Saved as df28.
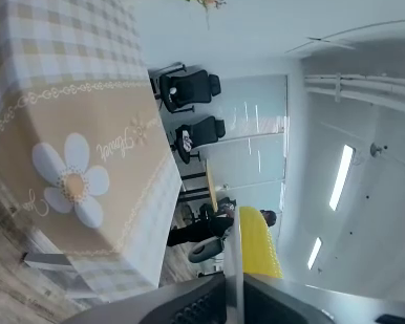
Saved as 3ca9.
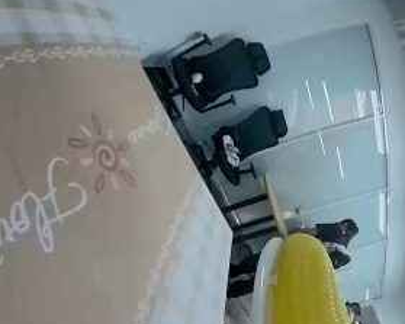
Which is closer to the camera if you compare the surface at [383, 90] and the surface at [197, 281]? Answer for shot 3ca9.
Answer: It's the surface at [197, 281].
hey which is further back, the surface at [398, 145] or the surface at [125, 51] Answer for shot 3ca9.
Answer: That would be the surface at [398, 145].
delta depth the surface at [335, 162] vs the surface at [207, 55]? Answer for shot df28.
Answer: My estimate is 0.62 m.
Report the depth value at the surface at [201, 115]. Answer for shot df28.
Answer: The camera is 2.88 m from the surface at [201, 115].
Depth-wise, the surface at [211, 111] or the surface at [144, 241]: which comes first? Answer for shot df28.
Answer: The closer one is the surface at [144, 241].
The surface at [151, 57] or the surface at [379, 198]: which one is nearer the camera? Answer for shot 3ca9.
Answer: It's the surface at [151, 57].
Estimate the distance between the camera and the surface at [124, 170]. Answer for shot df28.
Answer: I'd say 0.42 m.
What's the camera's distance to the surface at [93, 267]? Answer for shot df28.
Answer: The camera is 0.32 m from the surface at [93, 267].
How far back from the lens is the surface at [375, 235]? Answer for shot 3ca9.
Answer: Estimated at 2.75 m.
